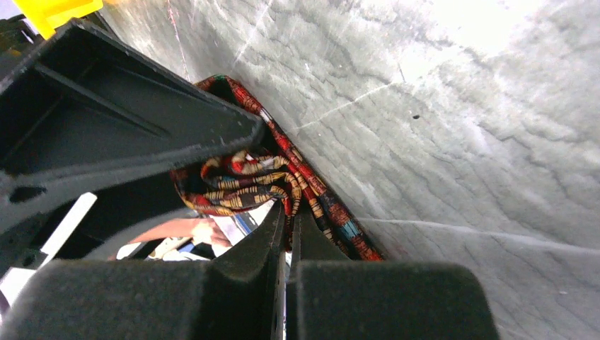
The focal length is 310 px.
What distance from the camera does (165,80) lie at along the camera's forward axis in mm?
122

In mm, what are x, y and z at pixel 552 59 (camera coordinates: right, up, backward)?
(33, 15, -41)

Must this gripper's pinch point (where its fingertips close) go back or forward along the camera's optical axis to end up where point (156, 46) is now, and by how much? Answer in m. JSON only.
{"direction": "forward", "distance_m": 0.078}

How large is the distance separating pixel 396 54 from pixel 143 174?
0.098m

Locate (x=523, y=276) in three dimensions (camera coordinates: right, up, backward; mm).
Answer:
(48, -24, -67)

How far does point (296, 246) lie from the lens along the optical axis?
88 millimetres

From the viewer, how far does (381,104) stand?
2.84 inches

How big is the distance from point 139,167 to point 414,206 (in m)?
0.094

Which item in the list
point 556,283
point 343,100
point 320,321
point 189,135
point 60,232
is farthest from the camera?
point 60,232

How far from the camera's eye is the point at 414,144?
0.071 metres

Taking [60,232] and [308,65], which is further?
[60,232]

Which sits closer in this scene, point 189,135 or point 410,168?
point 410,168

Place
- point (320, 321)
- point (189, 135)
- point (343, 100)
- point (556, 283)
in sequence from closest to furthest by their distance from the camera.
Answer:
point (320, 321), point (556, 283), point (343, 100), point (189, 135)

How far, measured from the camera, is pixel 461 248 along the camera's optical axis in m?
0.078

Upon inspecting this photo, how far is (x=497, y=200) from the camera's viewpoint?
6.1cm

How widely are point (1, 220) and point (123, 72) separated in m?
0.066

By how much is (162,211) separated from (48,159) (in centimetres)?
6.1

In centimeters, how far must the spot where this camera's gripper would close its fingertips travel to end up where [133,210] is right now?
8.5

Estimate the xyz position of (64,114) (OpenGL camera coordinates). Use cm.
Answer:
(-9.1, 2.0, -11.5)

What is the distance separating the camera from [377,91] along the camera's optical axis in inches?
2.80

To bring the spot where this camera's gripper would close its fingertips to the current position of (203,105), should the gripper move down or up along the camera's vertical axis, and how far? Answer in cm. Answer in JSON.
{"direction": "up", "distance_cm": 4.4}

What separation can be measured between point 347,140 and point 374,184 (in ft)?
0.053

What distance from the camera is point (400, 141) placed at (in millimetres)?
74

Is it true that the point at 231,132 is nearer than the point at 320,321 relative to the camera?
No

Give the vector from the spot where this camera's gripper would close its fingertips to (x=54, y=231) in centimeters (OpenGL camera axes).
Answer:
(-11.8, -1.2, 0.0)

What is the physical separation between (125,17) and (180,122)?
0.207m

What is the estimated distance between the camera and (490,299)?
0.265ft
